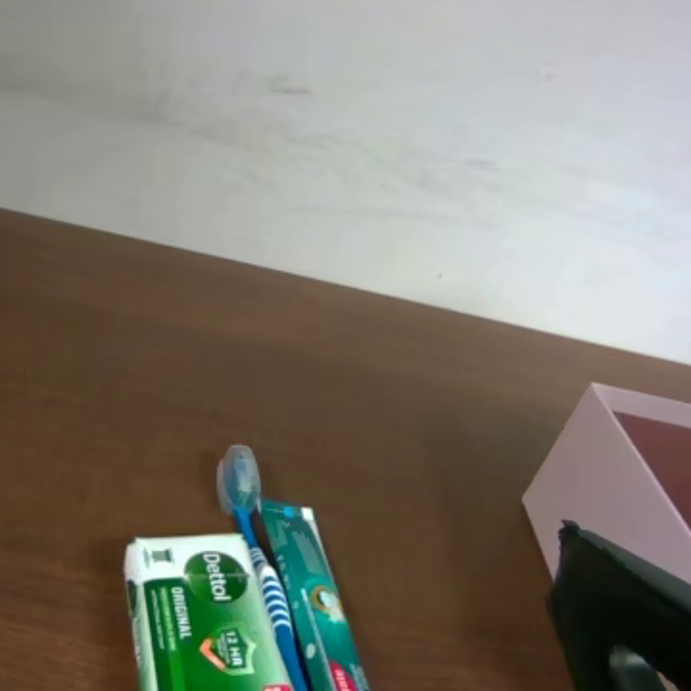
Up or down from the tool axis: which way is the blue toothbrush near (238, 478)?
In the gripper's own frame, pointing straight at the blue toothbrush near (238, 478) requires the gripper to move down.
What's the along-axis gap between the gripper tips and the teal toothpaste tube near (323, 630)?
Counting only the direction the gripper points, the teal toothpaste tube near (323, 630) is ahead of the jaw tips by 11.4 cm.
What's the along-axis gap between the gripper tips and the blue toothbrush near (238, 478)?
Counting only the direction the gripper points, the blue toothbrush near (238, 478) is ahead of the jaw tips by 19.5 cm.
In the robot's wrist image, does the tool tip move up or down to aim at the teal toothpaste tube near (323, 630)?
For the fingers to point right at the teal toothpaste tube near (323, 630), the wrist-cam view says move down.
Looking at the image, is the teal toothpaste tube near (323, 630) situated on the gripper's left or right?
To center on the teal toothpaste tube near (323, 630), the arm must translate right.
